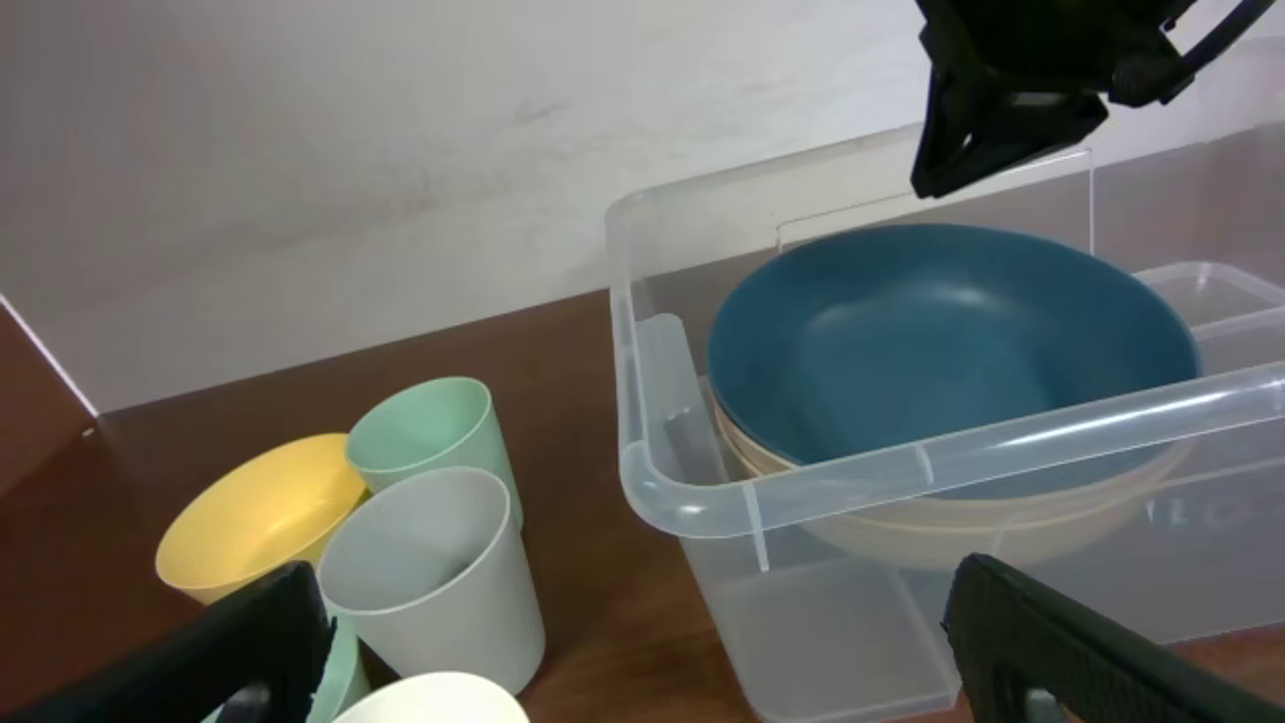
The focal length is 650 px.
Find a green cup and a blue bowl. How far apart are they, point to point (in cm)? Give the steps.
Green cup: at (430, 430), depth ≈ 36.2 cm
Blue bowl: at (904, 334), depth ≈ 37.1 cm
Offset in the image plane ≈ 27.3 cm
Depth offset = 37.1 - 36.2 = 0.9 cm
Total distance = sqrt(offset in the image plane^2 + depth offset^2) = sqrt(27.3^2 + 0.9^2) = 27.3 cm
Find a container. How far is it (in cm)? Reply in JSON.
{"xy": [828, 611], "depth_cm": 20.3}
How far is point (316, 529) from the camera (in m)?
0.40
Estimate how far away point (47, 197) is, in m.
0.56
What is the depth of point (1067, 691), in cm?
7.1
